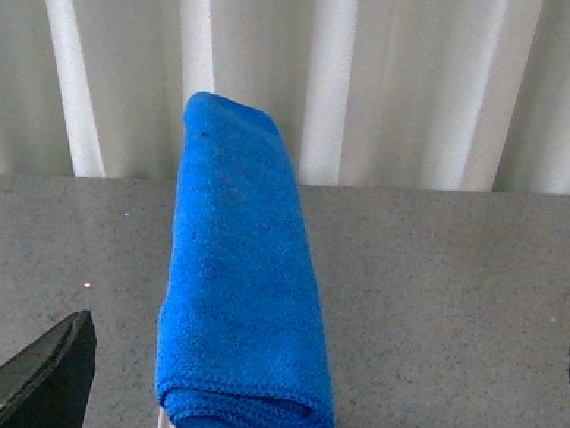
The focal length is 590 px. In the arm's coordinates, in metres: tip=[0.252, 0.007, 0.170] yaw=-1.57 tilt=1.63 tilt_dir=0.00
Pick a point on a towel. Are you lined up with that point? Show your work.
Towel: at (241, 277)
Spot straight below the gripper: below the picture
Offset right in the picture ≈ -0.024 m
Offset up in the picture ≈ 0.215 m
Picture right, in the arm's axes = (cos(yaw), sin(yaw)) = (cos(-1.57), sin(-1.57)) = (0.001, -1.000)
Picture up, in the arm's axes = (-sin(yaw), cos(yaw)) = (1.000, 0.001)
Move = offset right · picture right + offset up · picture up = -0.024 · (0.001, -1.000) + 0.215 · (1.000, 0.001) = (0.215, 0.024) m
New position = tip + move = (0.252, 0.007) + (0.215, 0.024) = (0.467, 0.031) m
Distance to move = √(0.215² + 0.024²) = 0.216 m
Lined up (within 0.02 m)? 0.216 ≥ 0.02, so no
